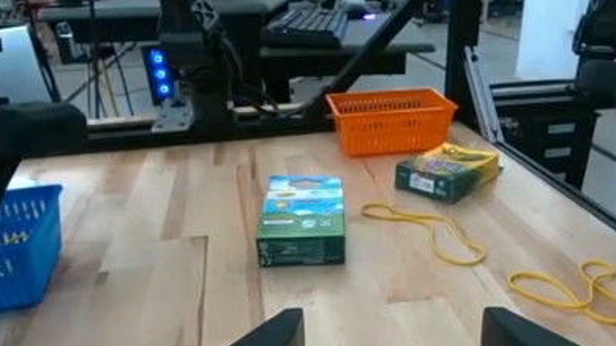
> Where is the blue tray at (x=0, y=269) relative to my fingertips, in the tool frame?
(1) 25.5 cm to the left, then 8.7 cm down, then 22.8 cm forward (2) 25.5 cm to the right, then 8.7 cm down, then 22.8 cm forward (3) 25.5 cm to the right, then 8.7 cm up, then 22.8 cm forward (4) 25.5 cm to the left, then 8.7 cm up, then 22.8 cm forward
(1)
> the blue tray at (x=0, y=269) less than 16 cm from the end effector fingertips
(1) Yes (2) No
(2)
